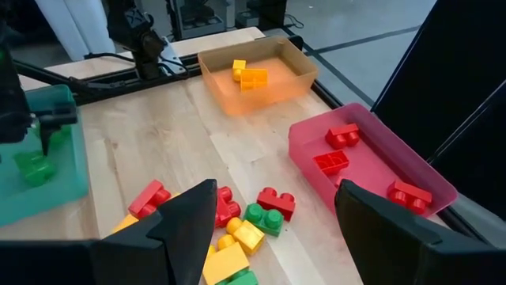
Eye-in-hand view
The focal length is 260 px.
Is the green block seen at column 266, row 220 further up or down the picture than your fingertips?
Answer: Down.
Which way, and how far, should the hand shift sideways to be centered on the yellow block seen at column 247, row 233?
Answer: 2.2 cm left.
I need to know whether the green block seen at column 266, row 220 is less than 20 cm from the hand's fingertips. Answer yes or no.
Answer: No.
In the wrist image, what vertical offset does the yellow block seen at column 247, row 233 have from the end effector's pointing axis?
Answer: 20.8 cm down.
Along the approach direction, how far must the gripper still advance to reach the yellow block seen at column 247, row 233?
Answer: 22.0 cm.
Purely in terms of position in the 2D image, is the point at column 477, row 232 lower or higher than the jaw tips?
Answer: Lower.
